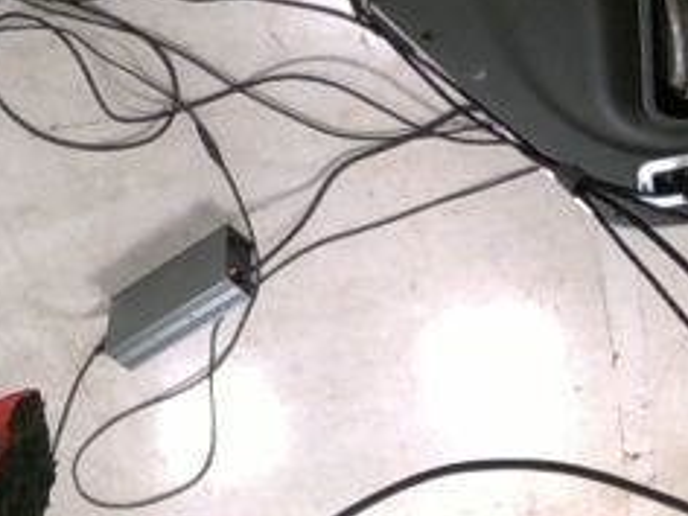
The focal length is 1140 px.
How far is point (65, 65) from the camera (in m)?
1.356
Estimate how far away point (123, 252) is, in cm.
156.3
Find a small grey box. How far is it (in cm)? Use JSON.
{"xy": [205, 278], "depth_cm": 151.1}
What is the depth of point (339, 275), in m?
1.640
